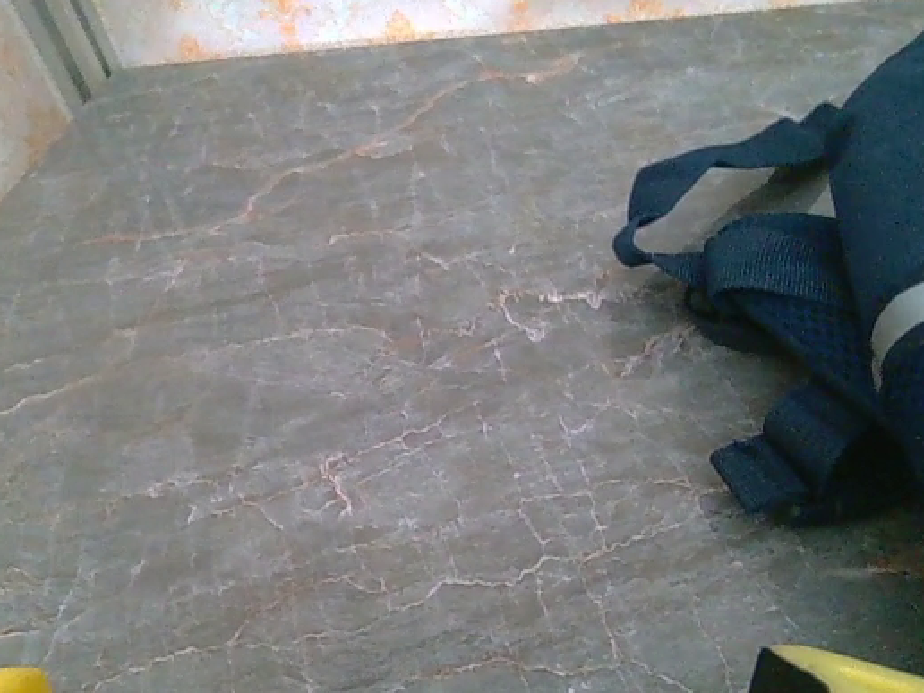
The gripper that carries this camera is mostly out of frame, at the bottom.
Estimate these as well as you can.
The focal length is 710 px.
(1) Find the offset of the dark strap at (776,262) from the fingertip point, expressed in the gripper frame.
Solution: 10.2 cm to the right; 2.9 cm up; 12.4 cm forward
